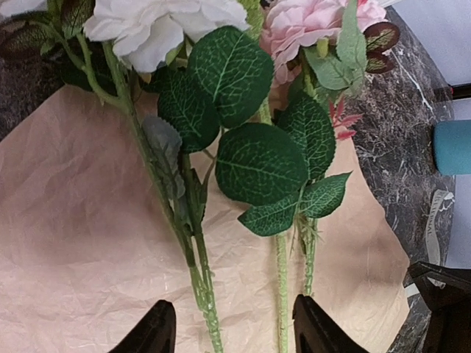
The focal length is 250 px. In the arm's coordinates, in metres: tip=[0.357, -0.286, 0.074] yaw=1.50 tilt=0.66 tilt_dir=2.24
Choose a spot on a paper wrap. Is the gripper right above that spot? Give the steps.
Paper wrap: pixel (90, 253)
Going straight down, the gripper lands at: (194, 276)
Offset right in the image ≈ -0.054 m
Offset up in the image ≈ 0.016 m
Image right, in the arm's axes = (cos(yaw), sin(yaw)) = (cos(1.50), sin(1.50)) = (0.071, 0.997)
Image up, in the arm's axes = (-sin(yaw), cos(yaw)) = (-0.997, 0.071)
Move = offset right × image right + offset up × image up = -0.054 × (0.071, 0.997) + 0.016 × (-0.997, 0.071) = (-0.020, -0.053) m
Target = tip + move = (0.357, -0.286) + (-0.020, -0.053) = (0.337, -0.339) m
Length of the move = √((-0.020)² + (-0.053)²) = 0.057 m
Lined up (within 0.02 m)? 0.057 ≥ 0.02, so no
